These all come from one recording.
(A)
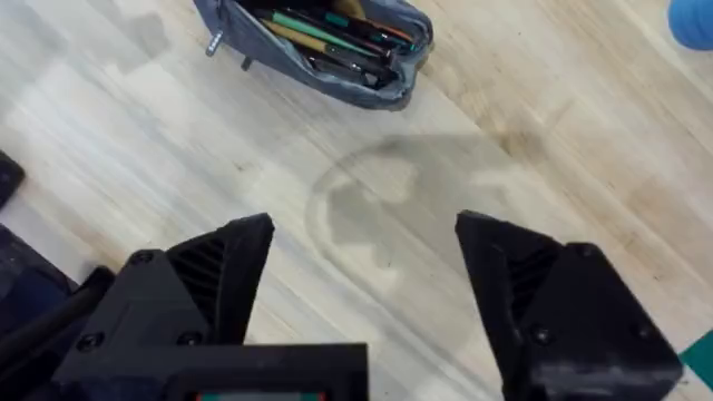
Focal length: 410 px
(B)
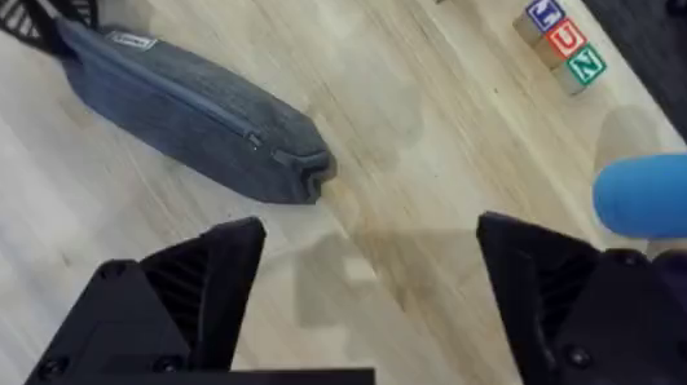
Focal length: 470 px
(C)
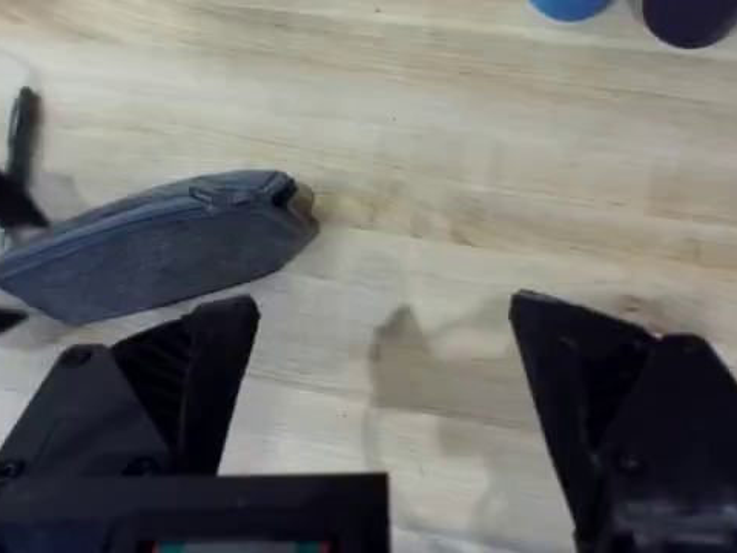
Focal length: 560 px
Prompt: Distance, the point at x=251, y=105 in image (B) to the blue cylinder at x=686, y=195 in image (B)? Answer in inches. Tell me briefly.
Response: That's roughly 12.9 inches.

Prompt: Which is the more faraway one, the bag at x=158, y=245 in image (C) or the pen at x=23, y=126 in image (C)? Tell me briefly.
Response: The farther one is the pen.

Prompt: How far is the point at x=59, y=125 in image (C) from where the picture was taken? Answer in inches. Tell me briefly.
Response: About 20.0 inches from the camera.

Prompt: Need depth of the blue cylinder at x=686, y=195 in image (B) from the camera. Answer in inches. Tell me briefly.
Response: 13.1 inches from the camera.

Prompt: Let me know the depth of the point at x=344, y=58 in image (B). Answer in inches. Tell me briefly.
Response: It's roughly 17.3 inches from the lens.

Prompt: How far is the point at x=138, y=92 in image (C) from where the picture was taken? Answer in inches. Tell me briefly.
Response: That's 19.8 inches.

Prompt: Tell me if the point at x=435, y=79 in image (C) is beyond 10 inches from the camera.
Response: yes

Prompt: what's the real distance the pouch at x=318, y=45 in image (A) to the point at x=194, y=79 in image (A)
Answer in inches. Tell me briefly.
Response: ~5.8 inches

